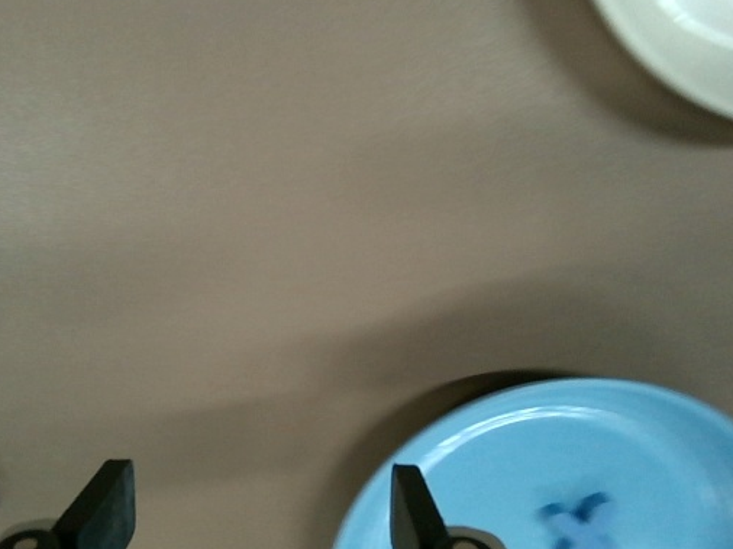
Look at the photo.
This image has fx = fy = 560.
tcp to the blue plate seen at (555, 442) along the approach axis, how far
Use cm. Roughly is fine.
roughly 8 centimetres
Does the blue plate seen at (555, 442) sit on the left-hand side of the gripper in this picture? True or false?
false
